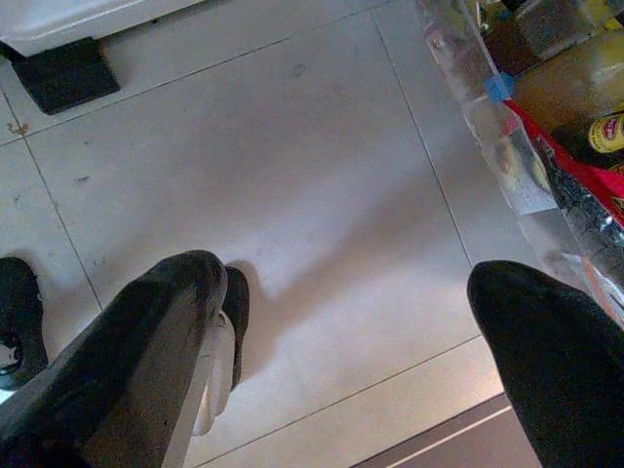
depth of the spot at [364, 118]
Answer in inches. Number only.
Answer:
25.3
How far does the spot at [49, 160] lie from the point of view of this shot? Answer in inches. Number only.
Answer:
23.4
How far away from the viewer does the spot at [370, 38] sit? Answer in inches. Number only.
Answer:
25.2
